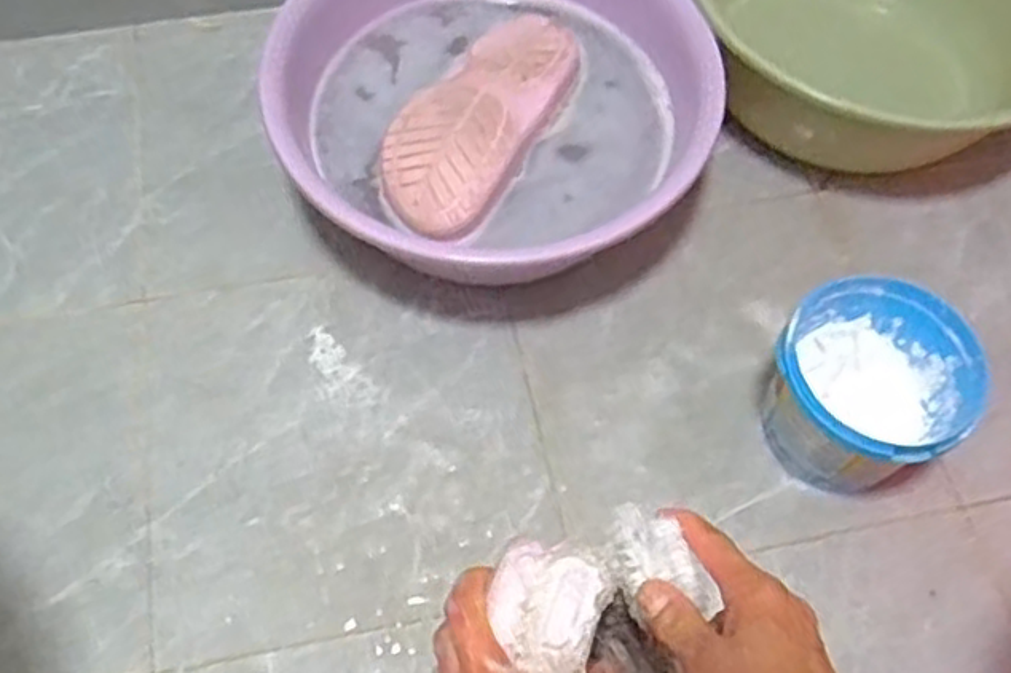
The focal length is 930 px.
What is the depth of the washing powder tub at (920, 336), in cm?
67.3
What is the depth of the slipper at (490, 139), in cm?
77.3
